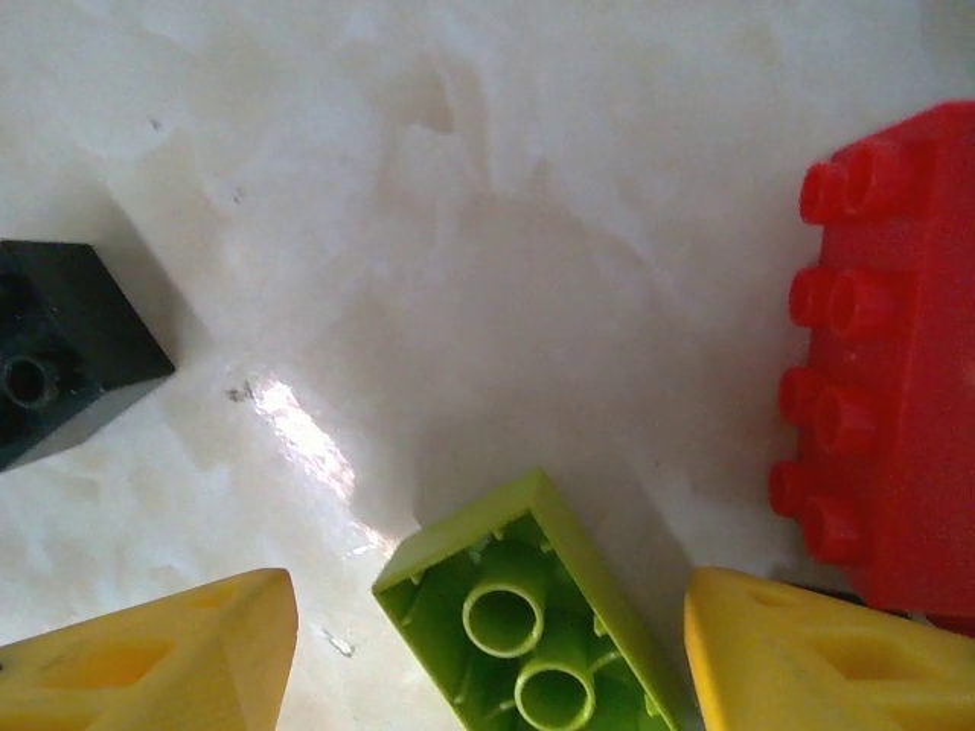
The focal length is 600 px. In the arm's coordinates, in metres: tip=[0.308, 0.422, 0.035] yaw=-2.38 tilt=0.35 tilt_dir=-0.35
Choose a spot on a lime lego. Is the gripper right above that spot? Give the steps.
Lime lego: at (526, 617)
Where the gripper would land: (497, 579)
Offset right in the image ≈ 0.004 m
Offset up in the image ≈ -0.008 m
Image right, in the arm's axes = (cos(yaw), sin(yaw)) = (cos(-2.38), sin(-2.38)) = (-0.724, -0.690)
Image up, in the arm's axes = (-sin(yaw), cos(yaw)) = (0.690, -0.724)
Move = offset right × image right + offset up × image up = 0.004 × (-0.724, -0.690) + (-0.008) × (0.690, -0.724) = (-0.008, 0.003) m
Target = tip + move = (0.308, 0.422) + (-0.008, 0.003) = (0.300, 0.425) m
Length of the move = √((-0.008)² + 0.003²) = 0.009 m
Lined up (within 0.02 m)? 0.009 < 0.02, so yes
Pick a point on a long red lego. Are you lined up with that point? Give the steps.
Long red lego: at (884, 367)
Where the gripper would land: (497, 579)
Offset right in the image ≈ 0.052 m
Offset up in the image ≈ 0.037 m
Image right, in the arm's axes = (cos(yaw), sin(yaw)) = (cos(-2.38), sin(-2.38)) = (-0.724, -0.690)
Image up, in the arm's axes = (-sin(yaw), cos(yaw)) = (0.690, -0.724)
Move = offset right × image right + offset up × image up = 0.052 × (-0.724, -0.690) + 0.037 × (0.690, -0.724) = (-0.012, -0.063) m
Target = tip + move = (0.308, 0.422) + (-0.012, -0.063) = (0.296, 0.359) m
Length of the move = √((-0.012)² + (-0.063)²) = 0.064 m
Lined up (within 0.02 m)? 0.064 ≥ 0.02, so no
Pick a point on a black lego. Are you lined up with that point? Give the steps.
Black lego: at (61, 367)
Where the gripper would land: (497, 579)
Offset right in the image ≈ -0.076 m
Offset up in the image ≈ 0.035 m
Image right, in the arm's axes = (cos(yaw), sin(yaw)) = (cos(-2.38), sin(-2.38)) = (-0.724, -0.690)
Image up, in the arm's axes = (-sin(yaw), cos(yaw)) = (0.690, -0.724)
Move = offset right × image right + offset up × image up = -0.076 × (-0.724, -0.690) + 0.035 × (0.690, -0.724) = (0.079, 0.027) m
Target = tip + move = (0.308, 0.422) + (0.079, 0.027) = (0.387, 0.449) m
Length of the move = √(0.079² + 0.027²) = 0.083 m
Lined up (within 0.02 m)? 0.083 ≥ 0.02, so no
